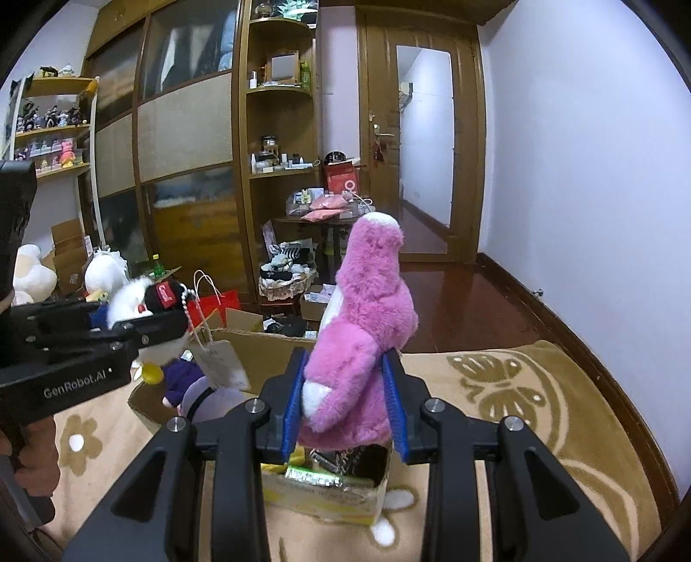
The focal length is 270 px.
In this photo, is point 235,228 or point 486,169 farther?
point 486,169

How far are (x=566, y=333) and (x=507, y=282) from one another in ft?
2.111

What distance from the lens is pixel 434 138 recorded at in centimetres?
158.6

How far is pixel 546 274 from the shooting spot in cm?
113.6

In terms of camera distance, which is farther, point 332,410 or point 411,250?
point 411,250

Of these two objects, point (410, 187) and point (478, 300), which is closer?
point (478, 300)

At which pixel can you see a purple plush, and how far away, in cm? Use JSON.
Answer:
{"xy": [203, 389], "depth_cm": 20.3}

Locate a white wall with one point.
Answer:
(583, 173)

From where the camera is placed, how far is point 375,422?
0.102 meters

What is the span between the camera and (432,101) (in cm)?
146.2

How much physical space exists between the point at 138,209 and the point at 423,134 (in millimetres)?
1893

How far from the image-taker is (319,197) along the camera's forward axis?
44.93 inches

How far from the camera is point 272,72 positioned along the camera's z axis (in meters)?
1.059

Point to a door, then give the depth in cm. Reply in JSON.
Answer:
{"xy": [423, 143], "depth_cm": 161.4}

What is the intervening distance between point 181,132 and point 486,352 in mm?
1523

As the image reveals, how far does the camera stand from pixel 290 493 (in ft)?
0.484

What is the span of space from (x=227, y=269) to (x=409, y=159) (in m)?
1.396

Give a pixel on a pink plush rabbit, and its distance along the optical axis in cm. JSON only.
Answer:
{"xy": [363, 329], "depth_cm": 10.8}

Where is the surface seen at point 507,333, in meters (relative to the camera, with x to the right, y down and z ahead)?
(0.834, 0.234, 1.171)

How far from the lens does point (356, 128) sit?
5.050 ft

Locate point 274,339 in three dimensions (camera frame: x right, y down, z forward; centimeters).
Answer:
(-7.4, 5.5, 27.1)
